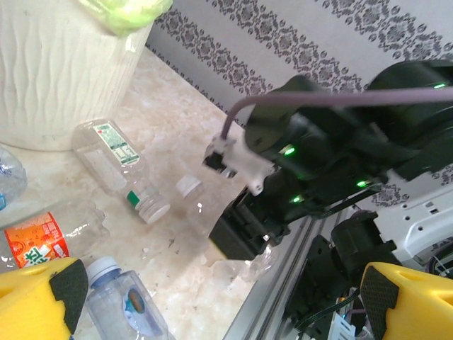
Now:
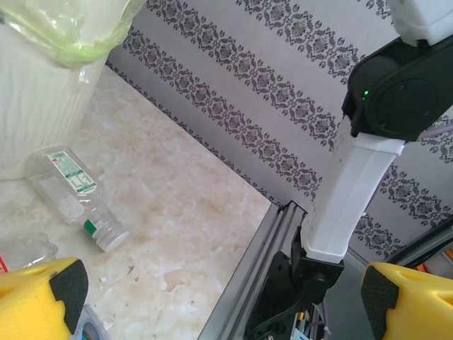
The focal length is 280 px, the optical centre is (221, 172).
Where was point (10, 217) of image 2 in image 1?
[60, 185]
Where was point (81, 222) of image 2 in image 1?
[124, 193]
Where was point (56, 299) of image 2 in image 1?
on the gripper
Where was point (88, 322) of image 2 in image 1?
[133, 289]
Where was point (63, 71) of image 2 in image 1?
[111, 38]
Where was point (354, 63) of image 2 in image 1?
[409, 34]
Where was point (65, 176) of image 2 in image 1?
[110, 147]
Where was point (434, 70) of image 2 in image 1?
moved
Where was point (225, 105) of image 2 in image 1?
[263, 84]
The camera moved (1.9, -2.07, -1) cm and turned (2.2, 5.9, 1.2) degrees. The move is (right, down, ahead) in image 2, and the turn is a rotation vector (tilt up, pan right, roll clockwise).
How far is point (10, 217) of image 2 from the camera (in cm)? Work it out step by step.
Match in image 1: (60, 185)
Lens distortion: small
Without the rotation = (60, 185) rotated by (-2.2, -5.9, -1.2) degrees = (19, 201)
Shift in y = 201 - 217 = -16 px
Pixels from centre = 201 - 172 = 29 px
Depth = (focal length * move down - pixels from centre * move ahead) / shift = (280 * (-2.07) - 29 * (-1)) / (-16) = (-579.6 - (-29)) / (-16) = -550.6 / (-16) = 34.4 cm
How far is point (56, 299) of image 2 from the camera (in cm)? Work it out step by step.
Match in image 1: it moves with the camera, so can't triangulate
Depth: about 7.8 cm
